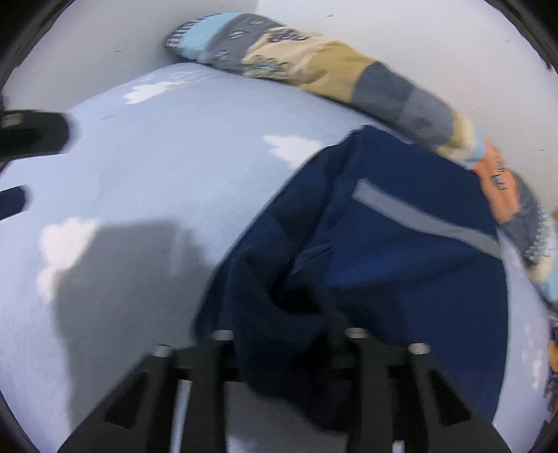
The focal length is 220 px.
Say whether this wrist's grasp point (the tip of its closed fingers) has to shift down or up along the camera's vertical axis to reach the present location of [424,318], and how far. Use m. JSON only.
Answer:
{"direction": "down", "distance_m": 0.024}

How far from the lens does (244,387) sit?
0.095 meters

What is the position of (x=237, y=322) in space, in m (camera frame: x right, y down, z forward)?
(-0.019, 0.036, 0.083)

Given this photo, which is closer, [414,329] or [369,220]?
[414,329]

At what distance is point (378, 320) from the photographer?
0.120m

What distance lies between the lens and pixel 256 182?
18.0 centimetres

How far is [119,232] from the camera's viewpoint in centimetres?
12.6

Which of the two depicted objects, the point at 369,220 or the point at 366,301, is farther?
the point at 369,220

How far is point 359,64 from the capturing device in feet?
0.964

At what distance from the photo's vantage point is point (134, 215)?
0.448ft

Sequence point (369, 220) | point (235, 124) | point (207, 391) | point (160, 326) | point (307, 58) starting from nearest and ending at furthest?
1. point (207, 391)
2. point (160, 326)
3. point (369, 220)
4. point (235, 124)
5. point (307, 58)

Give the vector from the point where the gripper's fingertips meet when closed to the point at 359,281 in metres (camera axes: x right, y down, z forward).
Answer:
(0.048, -0.008, 0.002)

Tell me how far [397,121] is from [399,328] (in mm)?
390

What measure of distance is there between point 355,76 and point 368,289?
39.4 cm

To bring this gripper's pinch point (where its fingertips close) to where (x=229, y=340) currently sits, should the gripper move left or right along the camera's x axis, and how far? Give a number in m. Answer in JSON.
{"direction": "left", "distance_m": 0.022}

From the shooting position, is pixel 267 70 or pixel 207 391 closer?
pixel 207 391

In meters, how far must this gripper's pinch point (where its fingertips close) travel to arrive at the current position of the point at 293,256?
0.025

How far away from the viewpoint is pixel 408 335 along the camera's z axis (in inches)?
4.62

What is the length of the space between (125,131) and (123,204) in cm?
14.1

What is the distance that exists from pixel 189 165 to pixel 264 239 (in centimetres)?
11.4

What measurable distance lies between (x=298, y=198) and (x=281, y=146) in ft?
0.319

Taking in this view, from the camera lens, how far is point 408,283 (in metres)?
0.137

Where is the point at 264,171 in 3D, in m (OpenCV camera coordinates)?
(-0.017, -0.061, 0.191)

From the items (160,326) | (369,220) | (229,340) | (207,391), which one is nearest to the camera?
(207,391)

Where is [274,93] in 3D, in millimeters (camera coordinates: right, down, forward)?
(-15, -257, 320)

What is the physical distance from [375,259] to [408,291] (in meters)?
0.037

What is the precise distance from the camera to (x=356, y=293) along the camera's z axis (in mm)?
126
